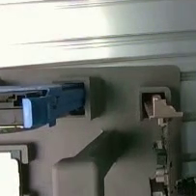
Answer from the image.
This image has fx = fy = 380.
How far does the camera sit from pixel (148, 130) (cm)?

About 36.6 cm from the camera.

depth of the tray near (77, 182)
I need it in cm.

Approximately 23.6 cm.

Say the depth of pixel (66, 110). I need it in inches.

Around 11.2 in.

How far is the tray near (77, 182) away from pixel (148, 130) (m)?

It comes to 0.144 m.

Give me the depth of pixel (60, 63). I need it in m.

About 0.385 m from the camera.

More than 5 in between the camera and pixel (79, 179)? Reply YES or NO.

YES

